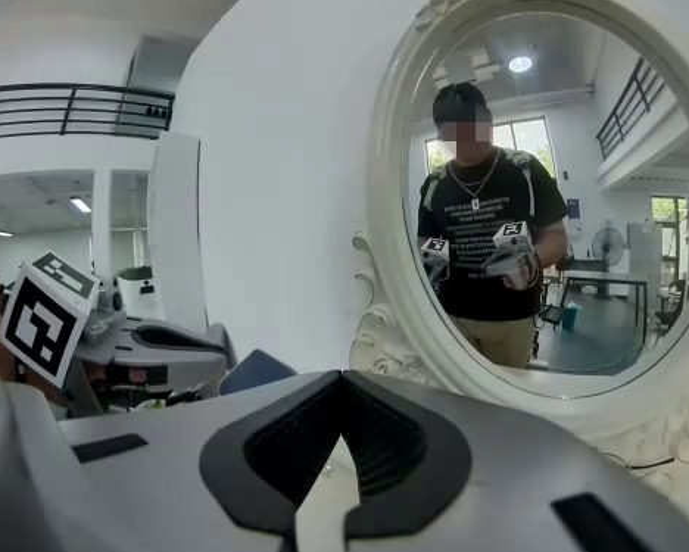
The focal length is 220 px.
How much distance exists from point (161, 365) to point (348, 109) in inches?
19.17

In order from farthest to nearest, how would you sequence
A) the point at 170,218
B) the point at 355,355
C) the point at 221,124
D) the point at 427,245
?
the point at 170,218 > the point at 221,124 > the point at 355,355 > the point at 427,245

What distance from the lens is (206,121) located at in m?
1.002

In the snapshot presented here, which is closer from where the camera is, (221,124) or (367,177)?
(367,177)

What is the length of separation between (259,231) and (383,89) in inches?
20.31

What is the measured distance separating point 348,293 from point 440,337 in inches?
7.80

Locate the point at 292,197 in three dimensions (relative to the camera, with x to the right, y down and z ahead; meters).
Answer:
(-0.131, -0.193, 0.524)

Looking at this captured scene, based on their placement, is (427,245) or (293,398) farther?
(427,245)

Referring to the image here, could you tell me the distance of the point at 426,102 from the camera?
27.9cm

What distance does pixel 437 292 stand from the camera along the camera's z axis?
325 millimetres

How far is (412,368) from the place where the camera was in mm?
336

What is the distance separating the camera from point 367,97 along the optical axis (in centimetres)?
34.0

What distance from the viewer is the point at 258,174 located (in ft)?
2.047

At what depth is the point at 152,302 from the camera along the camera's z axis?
173.9 centimetres

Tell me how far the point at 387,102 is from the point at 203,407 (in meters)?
0.399

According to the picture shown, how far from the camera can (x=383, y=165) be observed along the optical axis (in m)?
0.308

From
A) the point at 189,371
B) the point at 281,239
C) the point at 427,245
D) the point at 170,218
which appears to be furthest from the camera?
the point at 170,218

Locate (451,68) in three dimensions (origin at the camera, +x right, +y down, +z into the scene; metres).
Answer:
(0.167, -0.317, 0.242)

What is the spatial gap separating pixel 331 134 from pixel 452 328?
430mm

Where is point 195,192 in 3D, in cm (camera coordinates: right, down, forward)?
(-90.7, -49.6, 114.2)

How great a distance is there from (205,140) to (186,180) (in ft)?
0.868

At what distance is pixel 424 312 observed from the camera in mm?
312

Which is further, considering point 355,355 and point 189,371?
point 355,355
